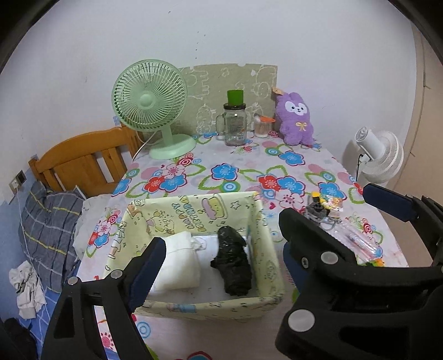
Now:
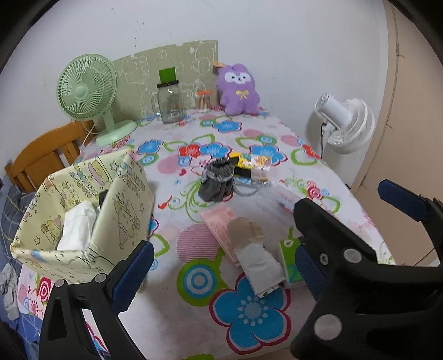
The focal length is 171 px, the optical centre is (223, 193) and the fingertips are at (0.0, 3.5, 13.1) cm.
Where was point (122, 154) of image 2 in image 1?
[247, 195]
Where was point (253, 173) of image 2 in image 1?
[331, 212]
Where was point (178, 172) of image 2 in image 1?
[267, 206]
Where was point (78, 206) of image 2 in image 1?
[176, 237]
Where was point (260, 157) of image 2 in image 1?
[334, 198]
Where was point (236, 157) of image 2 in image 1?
[317, 198]
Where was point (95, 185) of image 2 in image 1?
[203, 218]
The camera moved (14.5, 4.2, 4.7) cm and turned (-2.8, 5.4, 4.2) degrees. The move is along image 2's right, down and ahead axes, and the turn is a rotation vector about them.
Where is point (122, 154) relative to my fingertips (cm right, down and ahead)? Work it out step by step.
Same point in image 1: (247, 195)
Lens distortion: too large to triangulate
Depth ≈ 19.2 cm
Right of the camera ≈ -13.3 cm
Down from the camera ≈ -5.2 cm
Offset = (right, down, depth) − fingertips = (-13.3, -5.2, 19.2) − (0.0, 3.5, 13.1) = (-13.3, -8.7, 6.1) cm
Between the fingers? no
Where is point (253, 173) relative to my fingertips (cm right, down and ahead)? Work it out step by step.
Same point in image 1: (331, 212)
Lens distortion: too large to triangulate
Depth ≈ 27.1 cm
Right of the camera ≈ 4.9 cm
Down from the camera ≈ -3.3 cm
Offset = (right, down, depth) − fingertips = (4.9, -3.3, 27.1) − (0.0, 3.5, 13.1) = (4.9, -6.8, 14.0) cm
Between the fingers? no
